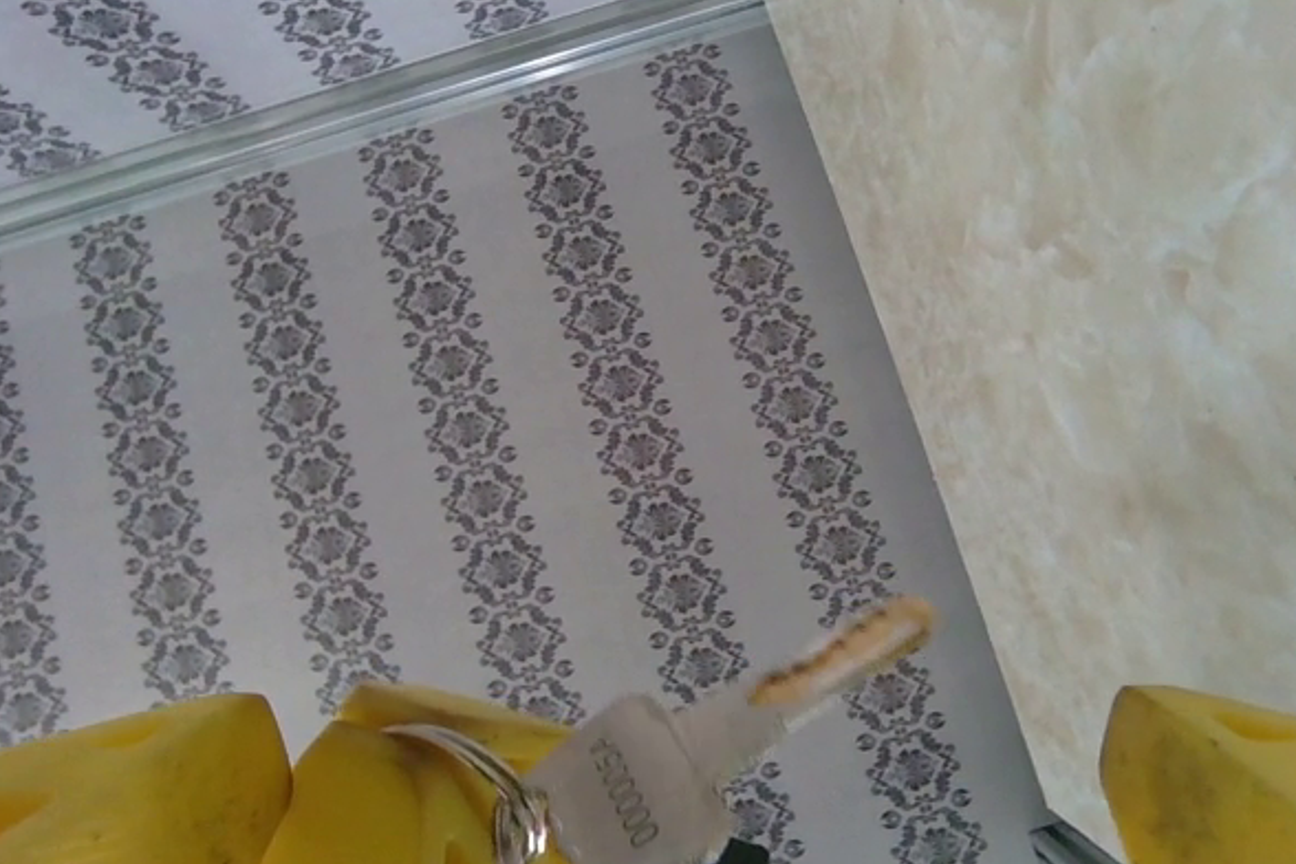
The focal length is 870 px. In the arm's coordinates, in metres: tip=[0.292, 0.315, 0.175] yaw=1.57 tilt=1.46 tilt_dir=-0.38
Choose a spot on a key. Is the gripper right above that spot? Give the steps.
Key: pixel (644, 790)
Going straight down, the gripper lands at: (691, 731)
Offset right in the image ~ 0.008 m (measured parallel to the ground, though from here the point appears left of the landing spot)
Offset up in the image ~ -0.007 m
Image right, in the arm's axes = (cos(yaw), sin(yaw)) = (cos(1.57), sin(1.57)) = (0.001, 1.000)
Image up, in the arm's axes = (-sin(yaw), cos(yaw)) = (-1.000, 0.001)
Move = offset right * image right + offset up * image up = 0.008 * (0.001, 1.000) + (-0.007) * (-1.000, 0.001) = (0.007, 0.008) m
New position = tip + move = (0.292, 0.315) + (0.007, 0.008) = (0.299, 0.323) m
Length of the move = sqrt(0.007**2 + 0.008**2) = 0.011 m
Lined up (within 0.02 m)? 0.011 < 0.02, so yes
